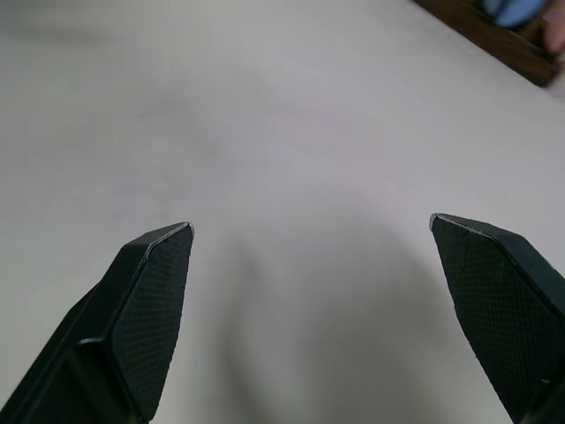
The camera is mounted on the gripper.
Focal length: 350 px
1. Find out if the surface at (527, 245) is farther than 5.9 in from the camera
No
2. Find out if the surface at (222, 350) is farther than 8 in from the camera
No
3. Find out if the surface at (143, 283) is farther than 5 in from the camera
No
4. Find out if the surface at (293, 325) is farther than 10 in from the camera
No
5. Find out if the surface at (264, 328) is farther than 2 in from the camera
Yes
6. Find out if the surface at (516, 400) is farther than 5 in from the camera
No
